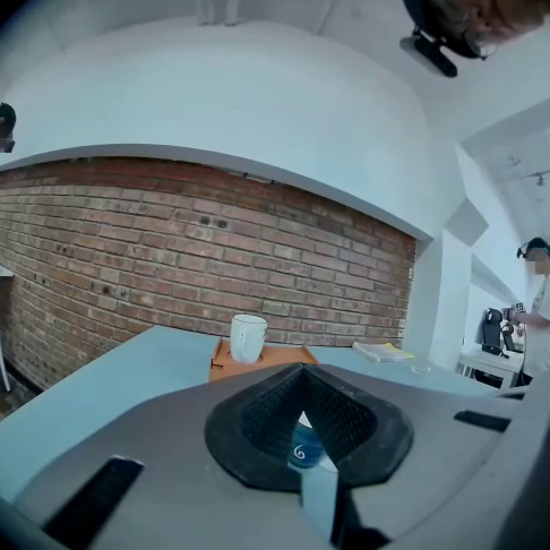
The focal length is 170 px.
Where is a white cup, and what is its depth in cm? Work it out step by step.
Position in the image: (246, 329)
Endpoints: (230, 336), (262, 342)
Apparent size = √((262 − 230)² + (342 − 336)²) = 33 px
Actual size ≈ 6.6 cm
Distance from the camera = focal length × actual size ÷ apparent size = 170 × 6.6 ÷ 33 = 34.0 cm
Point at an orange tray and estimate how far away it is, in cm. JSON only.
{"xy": [223, 367], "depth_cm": 30.0}
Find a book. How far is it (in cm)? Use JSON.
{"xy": [379, 353], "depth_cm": 68.2}
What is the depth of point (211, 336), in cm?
59.4
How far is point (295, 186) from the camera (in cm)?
65.4
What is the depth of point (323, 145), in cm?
59.2
